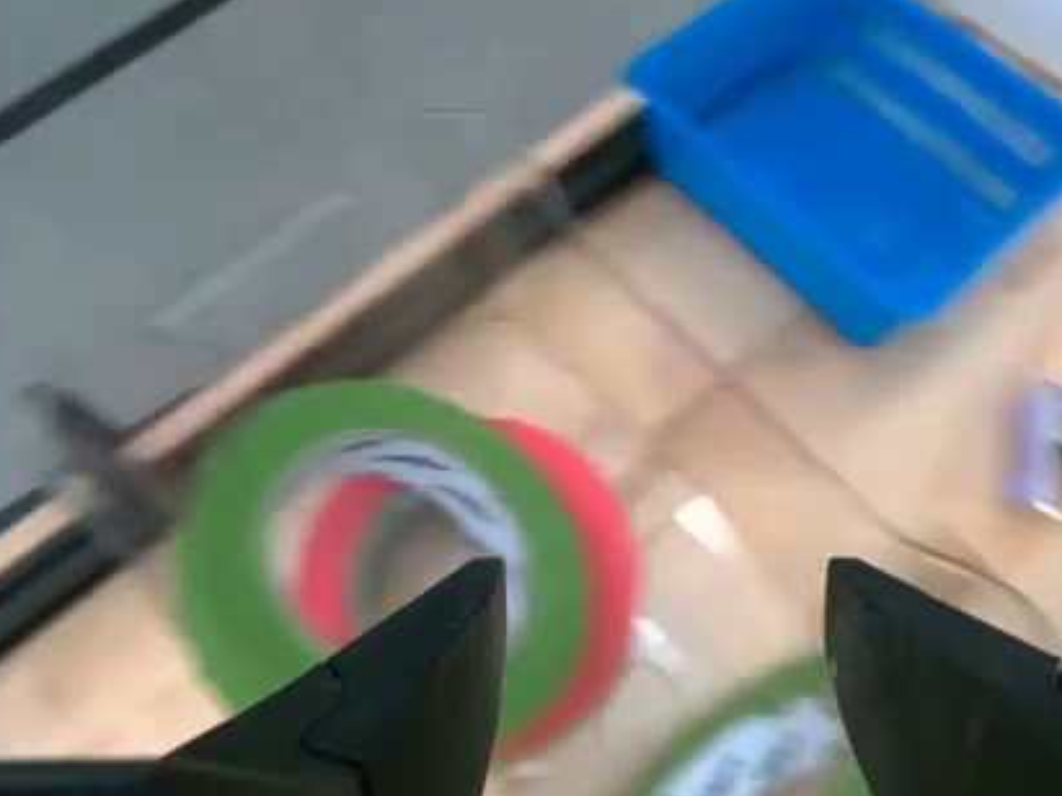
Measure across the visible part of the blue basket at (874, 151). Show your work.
Actual span ≈ 11.6 cm
Edge pixels: (749, 244), (947, 22)
Apparent span = √((947 − 749)² + (244 − 22)²) = 297 px
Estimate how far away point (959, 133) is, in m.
0.348
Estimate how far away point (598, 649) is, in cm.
28.0
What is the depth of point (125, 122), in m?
1.510
